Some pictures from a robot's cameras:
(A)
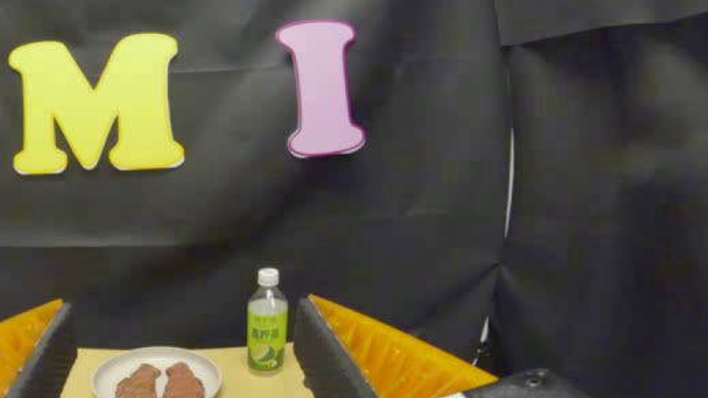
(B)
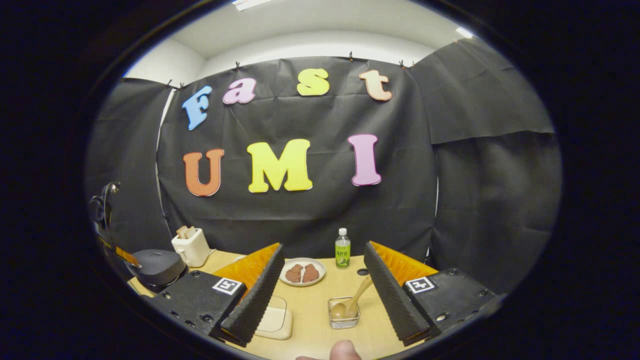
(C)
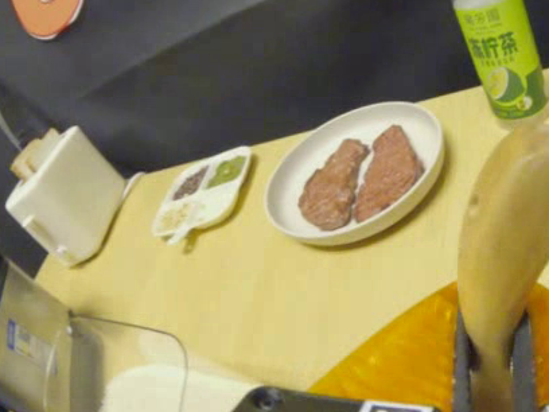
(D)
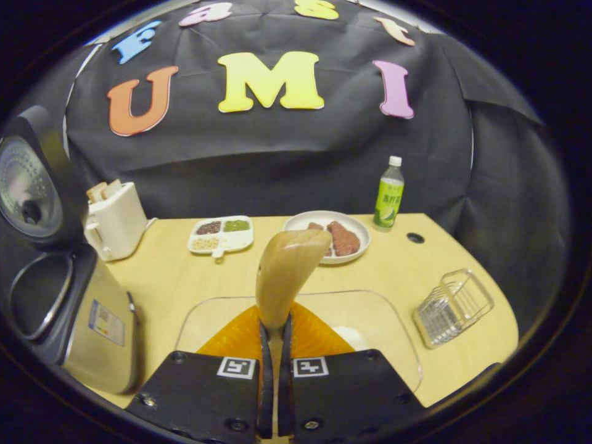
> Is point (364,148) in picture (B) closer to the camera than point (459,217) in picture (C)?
nope
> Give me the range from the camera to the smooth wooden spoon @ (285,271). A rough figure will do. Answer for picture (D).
~86 millimeters
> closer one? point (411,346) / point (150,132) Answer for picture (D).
point (411,346)
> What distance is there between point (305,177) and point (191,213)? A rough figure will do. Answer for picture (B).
~789 millimeters
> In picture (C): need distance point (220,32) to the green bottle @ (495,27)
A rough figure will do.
~498 millimeters
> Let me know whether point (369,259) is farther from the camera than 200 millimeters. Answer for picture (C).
yep
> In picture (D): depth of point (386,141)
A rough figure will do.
~631 millimeters
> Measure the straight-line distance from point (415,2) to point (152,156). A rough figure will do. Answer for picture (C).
~641 millimeters
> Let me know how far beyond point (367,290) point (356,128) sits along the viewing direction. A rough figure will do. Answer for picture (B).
~429 millimeters
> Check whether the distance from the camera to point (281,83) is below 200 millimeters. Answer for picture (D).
nope
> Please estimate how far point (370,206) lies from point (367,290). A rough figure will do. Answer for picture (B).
~519 millimeters
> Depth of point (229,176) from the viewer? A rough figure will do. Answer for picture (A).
~836 millimeters
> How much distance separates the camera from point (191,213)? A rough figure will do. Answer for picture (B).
~753 millimeters
